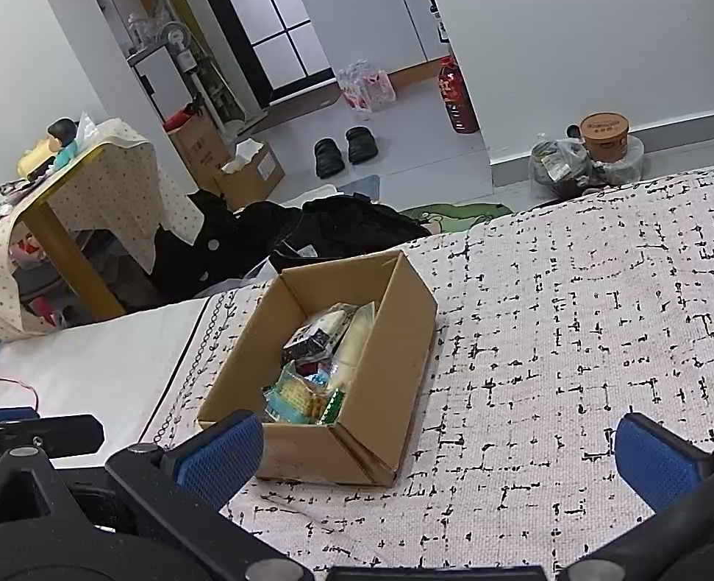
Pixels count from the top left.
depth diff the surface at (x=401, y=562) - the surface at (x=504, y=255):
-0.21 m
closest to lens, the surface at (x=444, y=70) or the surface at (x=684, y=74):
the surface at (x=684, y=74)
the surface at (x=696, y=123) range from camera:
1.30 m
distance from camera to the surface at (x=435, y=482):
0.42 m
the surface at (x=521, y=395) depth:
0.45 m
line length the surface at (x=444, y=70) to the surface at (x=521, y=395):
1.63 m
